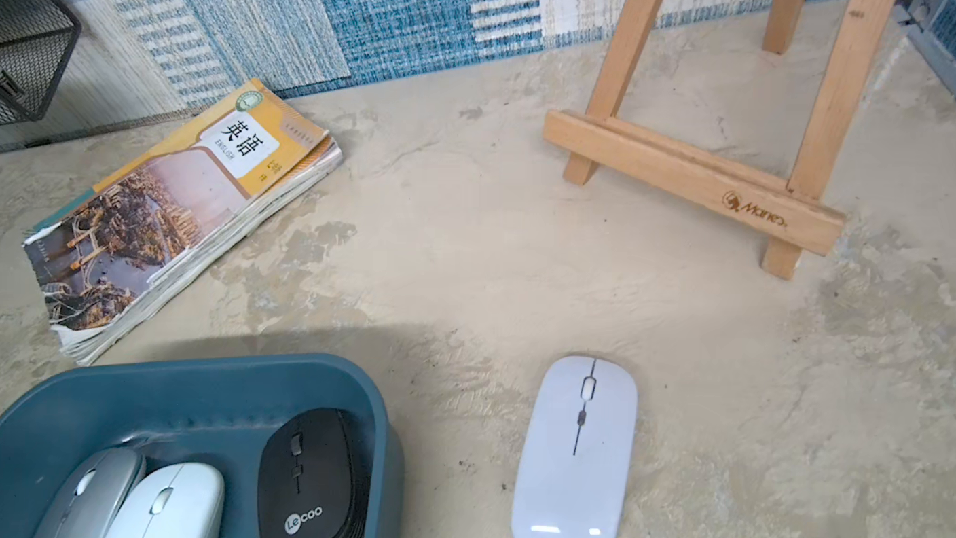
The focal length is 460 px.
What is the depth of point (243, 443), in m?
0.310
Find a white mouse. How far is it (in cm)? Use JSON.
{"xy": [575, 465], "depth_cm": 24.5}
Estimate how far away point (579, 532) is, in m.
0.234
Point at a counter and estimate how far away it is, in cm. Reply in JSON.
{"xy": [840, 453], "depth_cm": 24.9}
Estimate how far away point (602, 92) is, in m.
0.319
